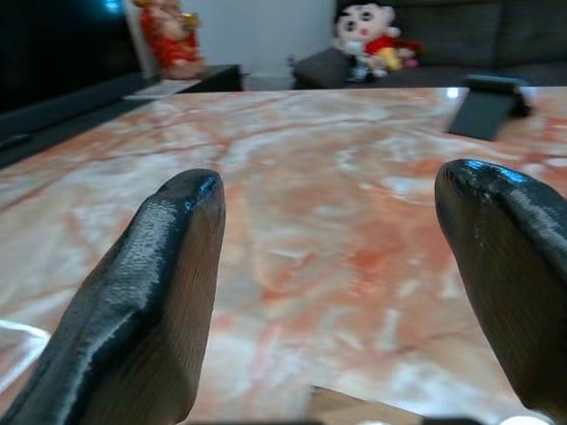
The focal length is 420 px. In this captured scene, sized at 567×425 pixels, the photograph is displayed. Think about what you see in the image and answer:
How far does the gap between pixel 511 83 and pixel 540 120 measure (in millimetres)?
76

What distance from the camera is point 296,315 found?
295 mm

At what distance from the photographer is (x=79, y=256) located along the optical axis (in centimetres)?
40.6

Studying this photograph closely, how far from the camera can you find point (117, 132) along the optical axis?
78.0cm

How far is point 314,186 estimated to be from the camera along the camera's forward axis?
465 mm

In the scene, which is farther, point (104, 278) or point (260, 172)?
point (260, 172)

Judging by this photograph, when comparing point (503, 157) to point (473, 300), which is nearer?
point (473, 300)

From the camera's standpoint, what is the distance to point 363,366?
25.1cm

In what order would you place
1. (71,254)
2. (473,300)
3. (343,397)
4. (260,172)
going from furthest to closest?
(260,172), (71,254), (343,397), (473,300)

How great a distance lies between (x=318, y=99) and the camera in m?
0.781

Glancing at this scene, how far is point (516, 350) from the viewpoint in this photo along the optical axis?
0.235 ft

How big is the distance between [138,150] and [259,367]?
49.2 centimetres

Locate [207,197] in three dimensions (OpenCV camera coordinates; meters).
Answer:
(-0.015, -0.003, 0.082)

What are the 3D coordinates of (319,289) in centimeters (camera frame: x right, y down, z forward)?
(2.6, 5.7, 31.6)

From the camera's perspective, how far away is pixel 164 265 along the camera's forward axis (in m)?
0.062

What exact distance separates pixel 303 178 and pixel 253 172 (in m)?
0.069

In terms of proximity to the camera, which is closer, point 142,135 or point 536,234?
point 536,234

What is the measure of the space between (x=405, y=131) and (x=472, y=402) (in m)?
0.414

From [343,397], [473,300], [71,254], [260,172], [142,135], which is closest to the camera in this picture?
[473,300]

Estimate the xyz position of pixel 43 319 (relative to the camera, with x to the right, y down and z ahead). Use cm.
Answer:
(-18.8, 8.3, 33.2)

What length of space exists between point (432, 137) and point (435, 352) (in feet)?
1.164

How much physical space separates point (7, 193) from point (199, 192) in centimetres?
62.0

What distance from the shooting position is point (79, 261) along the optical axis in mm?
398
